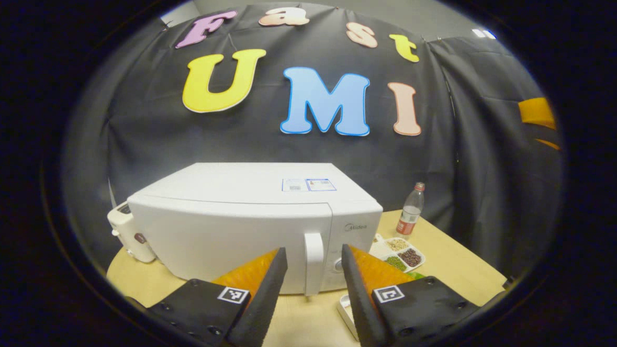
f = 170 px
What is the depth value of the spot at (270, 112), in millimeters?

552 millimeters

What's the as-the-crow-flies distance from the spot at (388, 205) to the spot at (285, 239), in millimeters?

657 millimeters

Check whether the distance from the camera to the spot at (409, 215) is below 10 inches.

no

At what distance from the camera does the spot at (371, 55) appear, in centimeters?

55.5 centimeters

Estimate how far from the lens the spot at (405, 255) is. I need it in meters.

0.381 meters

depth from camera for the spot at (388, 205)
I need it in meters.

0.716 meters

